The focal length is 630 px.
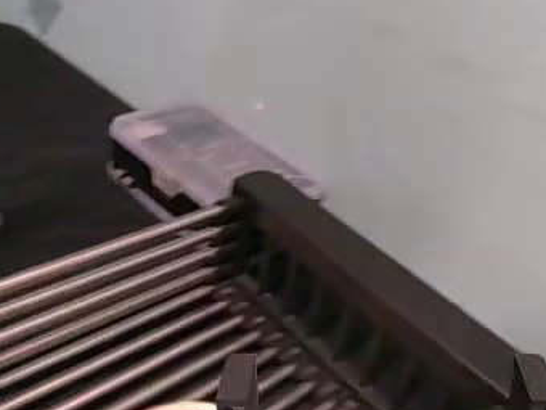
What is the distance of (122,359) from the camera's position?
373 millimetres

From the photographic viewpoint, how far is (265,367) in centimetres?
38.0

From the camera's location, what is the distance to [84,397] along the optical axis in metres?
0.343

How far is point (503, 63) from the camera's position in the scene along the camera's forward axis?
35.0 centimetres

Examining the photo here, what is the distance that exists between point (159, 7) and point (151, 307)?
301mm

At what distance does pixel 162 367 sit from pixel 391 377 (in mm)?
129

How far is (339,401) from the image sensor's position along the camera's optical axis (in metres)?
0.358

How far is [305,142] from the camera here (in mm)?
494

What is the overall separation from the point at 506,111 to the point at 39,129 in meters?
0.415

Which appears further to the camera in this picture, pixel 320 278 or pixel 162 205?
pixel 162 205

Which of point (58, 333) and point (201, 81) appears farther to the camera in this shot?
point (201, 81)

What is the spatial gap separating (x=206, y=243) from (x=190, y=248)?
0.60 inches

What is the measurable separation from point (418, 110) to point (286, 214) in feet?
0.375

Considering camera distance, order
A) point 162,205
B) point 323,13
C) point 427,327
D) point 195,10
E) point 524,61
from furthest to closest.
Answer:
point 195,10, point 162,205, point 323,13, point 524,61, point 427,327

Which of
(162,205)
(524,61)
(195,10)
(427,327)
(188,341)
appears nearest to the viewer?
(427,327)

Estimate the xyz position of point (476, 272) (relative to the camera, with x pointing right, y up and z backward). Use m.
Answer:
(0.135, -0.045, -0.408)

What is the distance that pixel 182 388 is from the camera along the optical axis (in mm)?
362

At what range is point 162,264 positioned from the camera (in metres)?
0.385

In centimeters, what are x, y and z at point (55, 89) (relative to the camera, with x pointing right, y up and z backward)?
(-21.6, 11.7, -66.6)

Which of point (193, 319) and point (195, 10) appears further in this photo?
point (195, 10)

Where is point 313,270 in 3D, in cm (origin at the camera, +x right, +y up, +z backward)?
(2.4, -3.7, -35.8)

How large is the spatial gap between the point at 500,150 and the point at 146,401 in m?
0.244

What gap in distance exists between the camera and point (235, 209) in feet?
1.293
